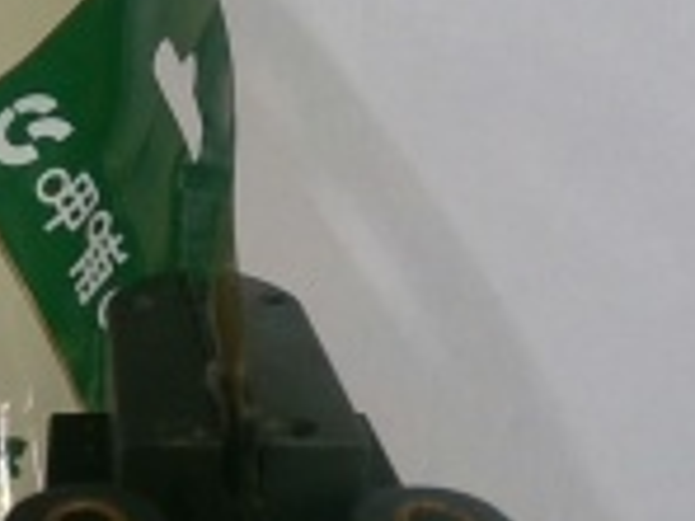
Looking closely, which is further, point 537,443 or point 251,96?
point 251,96

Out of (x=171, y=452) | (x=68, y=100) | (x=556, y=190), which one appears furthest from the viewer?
(x=556, y=190)

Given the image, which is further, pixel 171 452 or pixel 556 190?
pixel 556 190

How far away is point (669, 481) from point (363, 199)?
0.191ft

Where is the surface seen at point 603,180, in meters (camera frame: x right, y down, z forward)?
(0.038, -0.012, 0.171)

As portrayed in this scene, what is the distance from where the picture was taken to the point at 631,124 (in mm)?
176

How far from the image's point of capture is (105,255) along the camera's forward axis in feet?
0.43

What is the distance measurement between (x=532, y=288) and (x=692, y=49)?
0.05 m

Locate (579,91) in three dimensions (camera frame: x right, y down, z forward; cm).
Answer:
(3.6, -2.7, 17.8)

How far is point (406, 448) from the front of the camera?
14.6 centimetres

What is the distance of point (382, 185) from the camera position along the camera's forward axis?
0.17m

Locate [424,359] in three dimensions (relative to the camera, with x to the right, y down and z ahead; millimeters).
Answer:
(10, 14, 153)

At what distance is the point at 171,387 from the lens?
0.286 feet

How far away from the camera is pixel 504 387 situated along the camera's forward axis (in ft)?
0.50

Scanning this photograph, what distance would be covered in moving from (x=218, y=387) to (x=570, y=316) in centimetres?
8.2

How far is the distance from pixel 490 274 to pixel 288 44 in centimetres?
5.3

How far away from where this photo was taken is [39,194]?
138mm

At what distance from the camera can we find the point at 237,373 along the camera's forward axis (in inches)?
3.51

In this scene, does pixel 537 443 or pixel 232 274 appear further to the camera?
pixel 537 443

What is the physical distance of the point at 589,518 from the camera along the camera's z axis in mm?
145

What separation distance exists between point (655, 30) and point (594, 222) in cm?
4.0

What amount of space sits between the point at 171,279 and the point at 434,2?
0.287ft

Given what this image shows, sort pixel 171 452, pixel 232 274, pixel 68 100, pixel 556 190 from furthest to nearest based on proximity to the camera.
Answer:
pixel 556 190 → pixel 68 100 → pixel 232 274 → pixel 171 452
